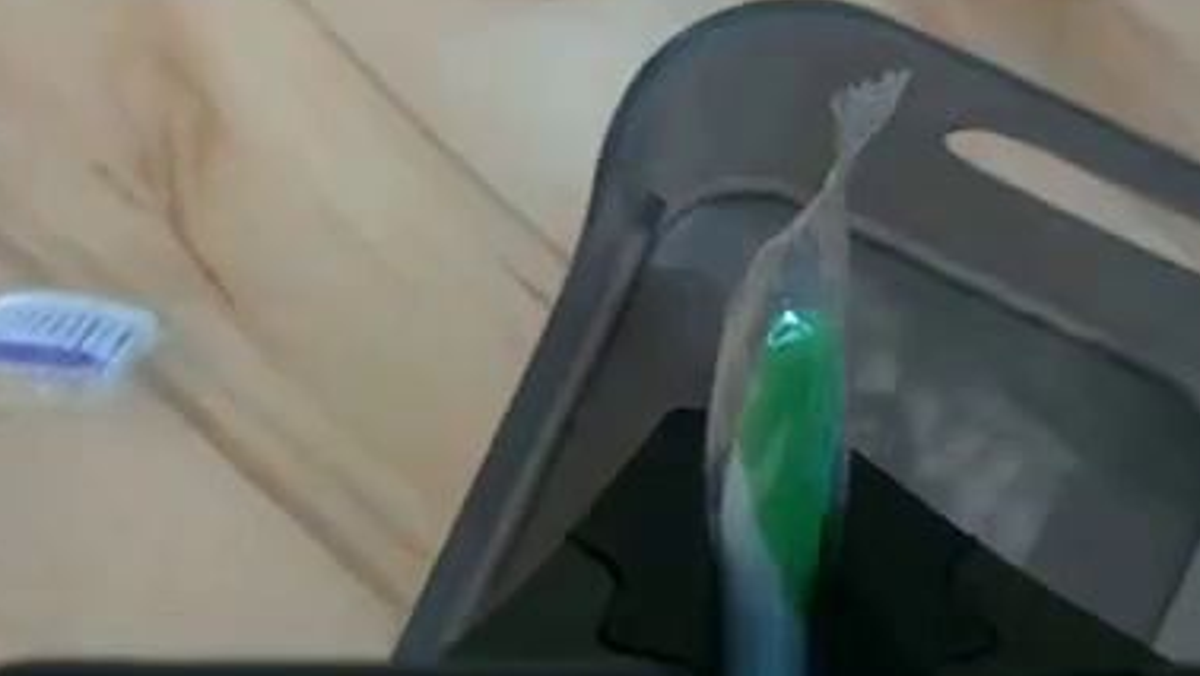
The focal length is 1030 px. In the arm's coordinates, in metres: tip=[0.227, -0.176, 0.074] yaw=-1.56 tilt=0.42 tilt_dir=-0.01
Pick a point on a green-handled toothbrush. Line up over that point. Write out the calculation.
Green-handled toothbrush: pixel (782, 439)
Spot straight below the gripper: (694, 406)
Gap right in the picture ≈ 0.001 m
Gap up in the picture ≈ 0.003 m
Picture right, in the arm's axes = (cos(yaw), sin(yaw)) = (cos(-1.56), sin(-1.56)) = (0.011, -1.000)
Picture up, in the arm's axes = (-sin(yaw), cos(yaw)) = (1.000, 0.011)
Move = gap right × picture right + gap up × picture up = 0.001 × (0.011, -1.000) + 0.003 × (1.000, 0.011) = (0.003, -0.001) m
New position = tip + move = (0.227, -0.176) + (0.003, -0.001) = (0.230, -0.177) m
Distance to move = √(0.003² + (-0.001)²) = 0.003 m
Already lined up (within 0.02 m)? 0.003 < 0.02, so yes
